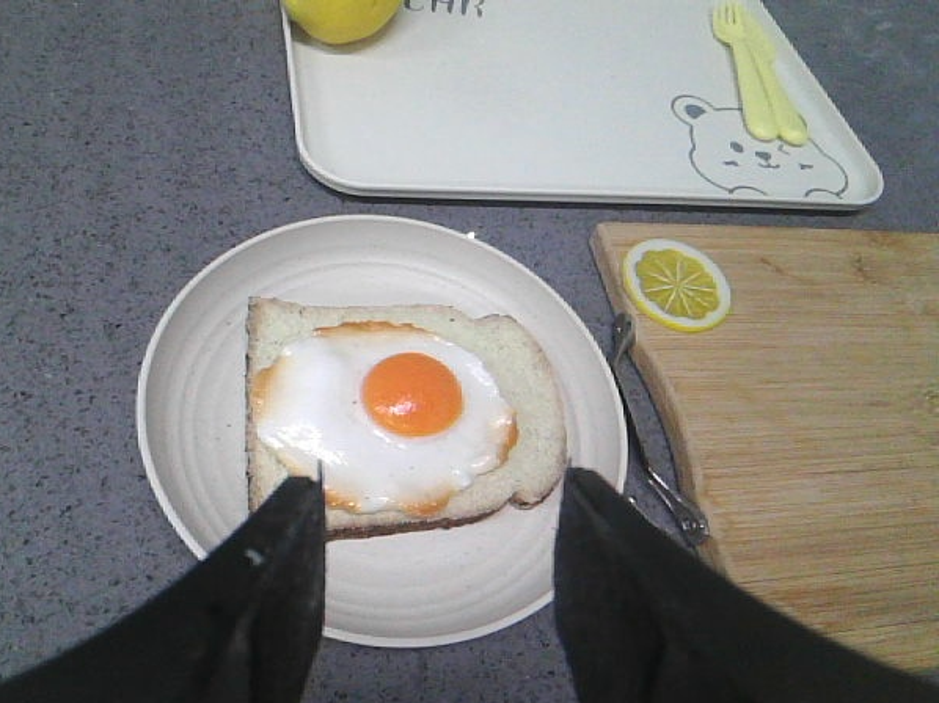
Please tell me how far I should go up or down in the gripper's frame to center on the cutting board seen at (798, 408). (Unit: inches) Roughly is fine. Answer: 3 in down
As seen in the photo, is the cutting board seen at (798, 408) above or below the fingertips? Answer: above
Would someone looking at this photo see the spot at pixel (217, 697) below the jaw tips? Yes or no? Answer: yes
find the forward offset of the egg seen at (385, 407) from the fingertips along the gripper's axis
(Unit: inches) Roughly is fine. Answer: approx. 7 in
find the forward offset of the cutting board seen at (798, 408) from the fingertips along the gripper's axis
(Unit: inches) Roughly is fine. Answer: approx. 9 in
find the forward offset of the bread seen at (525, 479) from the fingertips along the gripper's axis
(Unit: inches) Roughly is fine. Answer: approx. 7 in
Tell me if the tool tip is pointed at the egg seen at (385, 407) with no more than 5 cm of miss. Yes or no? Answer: no
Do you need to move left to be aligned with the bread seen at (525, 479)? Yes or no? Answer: no
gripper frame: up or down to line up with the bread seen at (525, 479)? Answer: down
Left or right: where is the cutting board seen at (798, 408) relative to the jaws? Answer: right
